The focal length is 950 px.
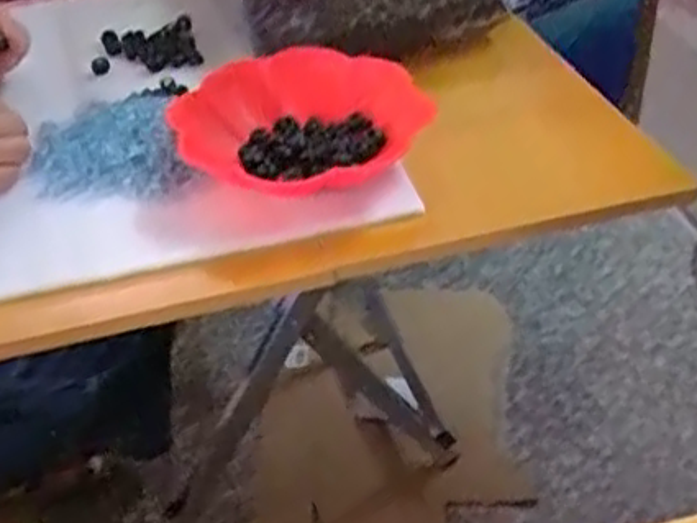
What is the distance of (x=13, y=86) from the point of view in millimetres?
1021

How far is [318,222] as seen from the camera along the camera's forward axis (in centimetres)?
74.3

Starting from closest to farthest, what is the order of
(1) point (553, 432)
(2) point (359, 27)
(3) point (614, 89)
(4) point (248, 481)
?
1. (2) point (359, 27)
2. (4) point (248, 481)
3. (1) point (553, 432)
4. (3) point (614, 89)

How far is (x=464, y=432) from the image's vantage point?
124.0 cm

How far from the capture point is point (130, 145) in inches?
32.15

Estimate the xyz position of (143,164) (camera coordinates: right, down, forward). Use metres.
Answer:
(-0.175, -0.083, 0.805)

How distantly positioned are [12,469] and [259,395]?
27.9 cm

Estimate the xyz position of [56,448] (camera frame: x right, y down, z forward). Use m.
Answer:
(-0.316, 0.203, 1.020)

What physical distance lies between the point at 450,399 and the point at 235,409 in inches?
14.22

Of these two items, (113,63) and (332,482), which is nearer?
(113,63)

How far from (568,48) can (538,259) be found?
36.2 centimetres

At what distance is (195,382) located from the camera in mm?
1018

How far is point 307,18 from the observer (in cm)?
95.8

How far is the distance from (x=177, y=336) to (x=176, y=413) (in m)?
0.11

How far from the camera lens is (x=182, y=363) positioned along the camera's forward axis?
39.31 inches

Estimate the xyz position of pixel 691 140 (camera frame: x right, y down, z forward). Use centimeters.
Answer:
(80.2, -28.4, 225.2)

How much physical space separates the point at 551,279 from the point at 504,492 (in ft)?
1.48

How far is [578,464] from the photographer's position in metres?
1.21

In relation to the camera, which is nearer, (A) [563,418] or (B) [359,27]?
(B) [359,27]

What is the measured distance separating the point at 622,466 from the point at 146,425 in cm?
59.2

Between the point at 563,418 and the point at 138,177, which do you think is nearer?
the point at 138,177

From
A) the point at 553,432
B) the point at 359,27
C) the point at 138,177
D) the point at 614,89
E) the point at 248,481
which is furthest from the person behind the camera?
the point at 614,89

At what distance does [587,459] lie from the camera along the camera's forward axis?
1.21 metres
